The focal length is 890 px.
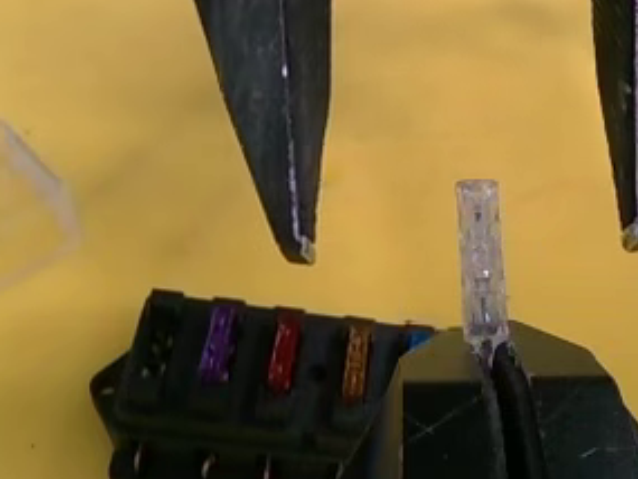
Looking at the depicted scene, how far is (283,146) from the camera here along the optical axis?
0.333ft

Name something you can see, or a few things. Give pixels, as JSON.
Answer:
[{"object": "clear small fuse", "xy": [482, 254]}]

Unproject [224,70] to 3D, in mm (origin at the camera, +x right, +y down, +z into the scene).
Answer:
(-11, -20, 105)

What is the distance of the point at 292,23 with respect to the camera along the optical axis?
0.11 meters

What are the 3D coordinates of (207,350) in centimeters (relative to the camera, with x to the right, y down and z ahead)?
(-2.6, 2.6, 20.5)

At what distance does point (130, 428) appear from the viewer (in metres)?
0.20

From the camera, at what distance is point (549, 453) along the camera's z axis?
0.222ft

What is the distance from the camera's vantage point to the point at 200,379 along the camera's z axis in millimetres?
203

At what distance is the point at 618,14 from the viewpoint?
101mm

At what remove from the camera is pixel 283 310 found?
0.21 metres

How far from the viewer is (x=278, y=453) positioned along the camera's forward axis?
0.666 feet
